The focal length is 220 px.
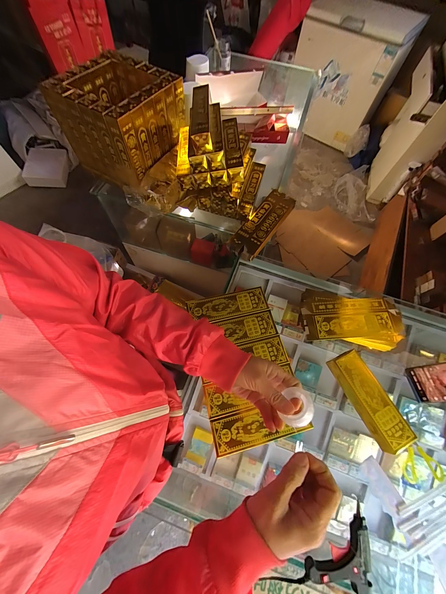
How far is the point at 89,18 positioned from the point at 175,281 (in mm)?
1865

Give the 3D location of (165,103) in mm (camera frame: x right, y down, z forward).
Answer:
(-154, -521, 588)

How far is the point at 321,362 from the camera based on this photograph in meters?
0.60

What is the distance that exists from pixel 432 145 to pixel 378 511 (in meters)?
1.95

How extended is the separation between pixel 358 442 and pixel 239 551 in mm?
506

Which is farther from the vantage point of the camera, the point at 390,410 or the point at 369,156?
the point at 369,156

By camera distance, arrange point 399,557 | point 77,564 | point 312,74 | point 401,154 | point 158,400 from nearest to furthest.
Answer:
point 77,564, point 158,400, point 399,557, point 312,74, point 401,154

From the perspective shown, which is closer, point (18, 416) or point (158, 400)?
point (18, 416)

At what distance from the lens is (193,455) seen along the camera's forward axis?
1.927ft

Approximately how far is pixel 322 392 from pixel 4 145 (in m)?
2.58

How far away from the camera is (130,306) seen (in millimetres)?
334

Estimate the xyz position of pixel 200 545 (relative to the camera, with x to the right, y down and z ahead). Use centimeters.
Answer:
(-2.4, 26.0, 22.9)

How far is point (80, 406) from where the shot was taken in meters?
0.19

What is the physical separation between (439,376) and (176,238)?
117.2 cm

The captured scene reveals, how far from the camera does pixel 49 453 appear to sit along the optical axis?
0.17 metres

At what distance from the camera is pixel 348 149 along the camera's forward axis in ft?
6.74

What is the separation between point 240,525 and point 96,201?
2.42 meters

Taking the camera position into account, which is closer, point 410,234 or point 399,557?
point 399,557

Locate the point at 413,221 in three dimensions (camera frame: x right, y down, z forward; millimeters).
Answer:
(1173, -465, 1345)

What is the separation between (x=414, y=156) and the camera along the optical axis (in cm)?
149.8

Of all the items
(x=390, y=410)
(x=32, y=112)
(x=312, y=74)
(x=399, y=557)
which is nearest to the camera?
(x=390, y=410)

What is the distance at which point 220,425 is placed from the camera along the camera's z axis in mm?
427

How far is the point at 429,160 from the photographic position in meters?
1.42
